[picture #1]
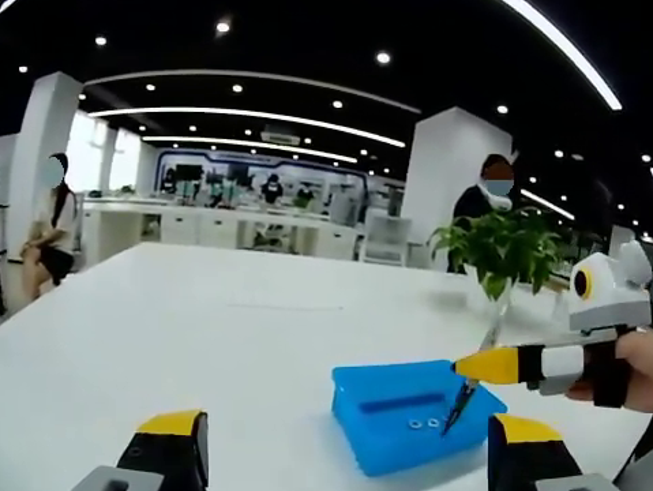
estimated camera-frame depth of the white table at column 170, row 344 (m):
0.361
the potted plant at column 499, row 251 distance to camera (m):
0.620
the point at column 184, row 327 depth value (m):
0.420
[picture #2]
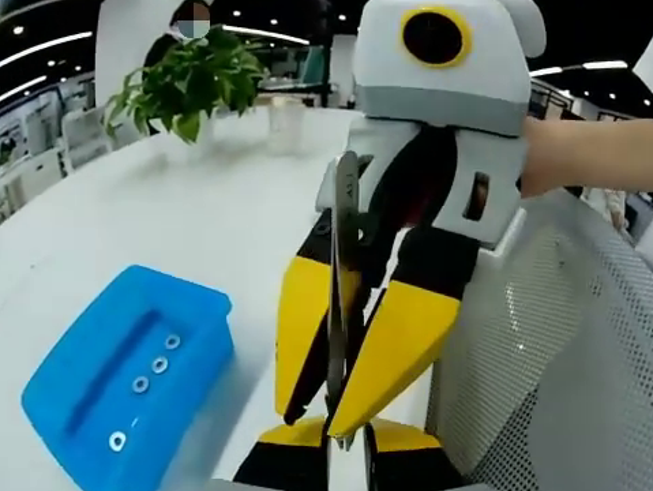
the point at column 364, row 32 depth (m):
0.092
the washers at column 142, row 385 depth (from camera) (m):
0.175
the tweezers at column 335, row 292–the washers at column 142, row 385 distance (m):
0.202
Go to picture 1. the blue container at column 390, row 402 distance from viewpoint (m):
0.302
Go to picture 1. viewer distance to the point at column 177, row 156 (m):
5.077
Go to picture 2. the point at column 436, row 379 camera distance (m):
0.200
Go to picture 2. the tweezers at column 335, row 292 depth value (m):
0.079
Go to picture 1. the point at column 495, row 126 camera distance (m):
2.991
